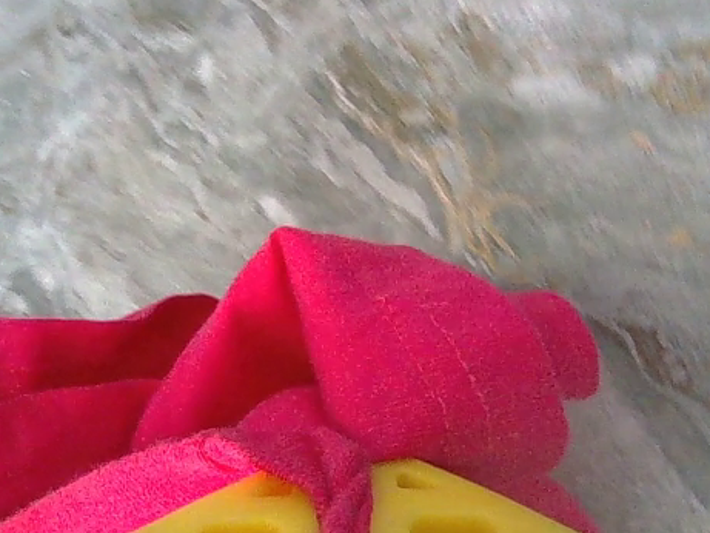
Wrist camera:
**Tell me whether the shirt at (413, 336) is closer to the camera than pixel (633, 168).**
Yep

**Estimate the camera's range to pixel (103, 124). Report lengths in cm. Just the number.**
43.5

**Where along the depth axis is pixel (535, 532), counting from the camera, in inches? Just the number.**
2.7

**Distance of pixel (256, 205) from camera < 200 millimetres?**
Nope

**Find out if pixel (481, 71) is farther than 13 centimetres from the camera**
Yep

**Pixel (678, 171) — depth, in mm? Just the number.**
218

